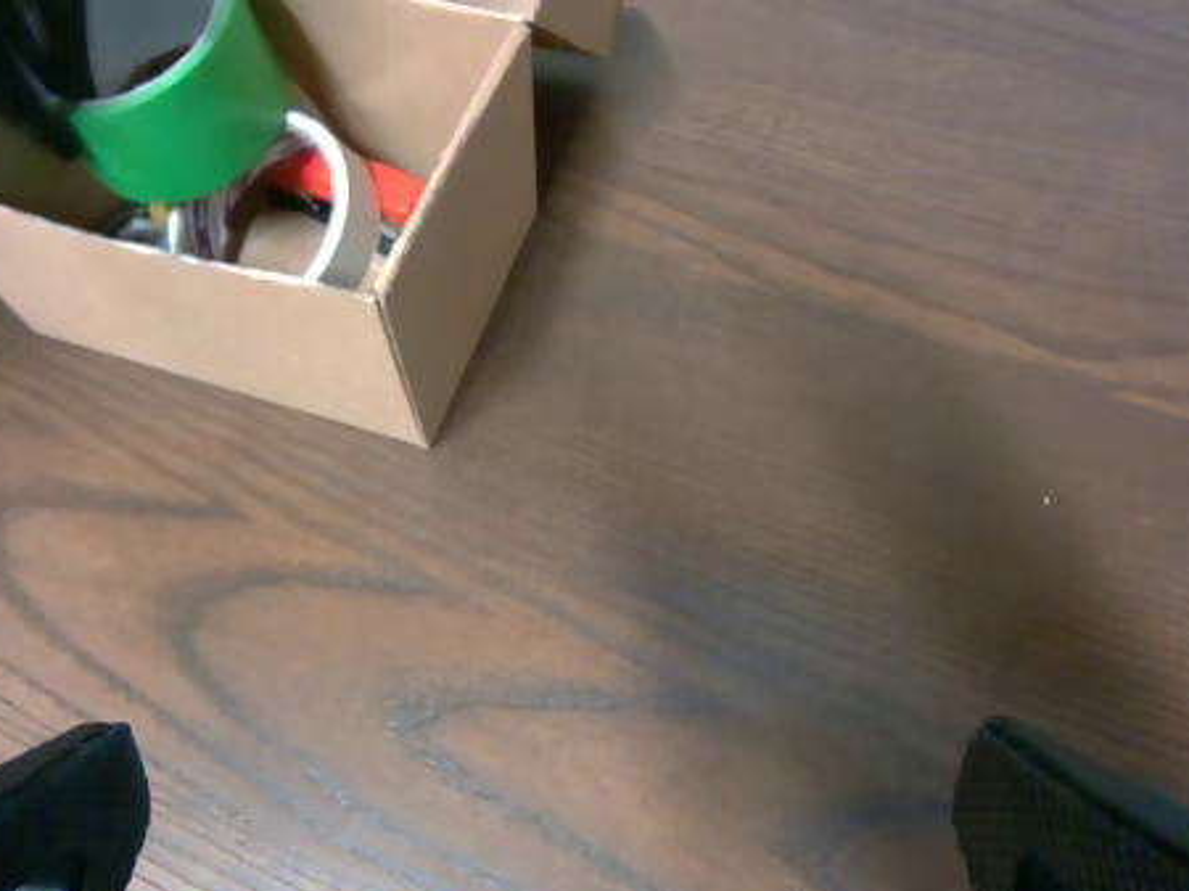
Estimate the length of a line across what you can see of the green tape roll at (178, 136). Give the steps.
Real size: about 7.7 cm
Edges: (106, 181), (272, 54)
Size in pixels = sqrt((272 - 106)^2 + (181 - 54)^2) = 209 px
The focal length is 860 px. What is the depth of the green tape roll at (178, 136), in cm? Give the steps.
Depth = focal length * real size / size in pixels = 860 * 7.7 / 209 = 31.7 cm
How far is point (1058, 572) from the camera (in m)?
0.317
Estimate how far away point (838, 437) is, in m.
0.345
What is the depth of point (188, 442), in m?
0.352
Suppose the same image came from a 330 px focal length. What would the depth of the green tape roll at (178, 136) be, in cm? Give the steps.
Depth = focal length * real size / size in pixels = 330 * 7.7 / 209 = 12.2 cm
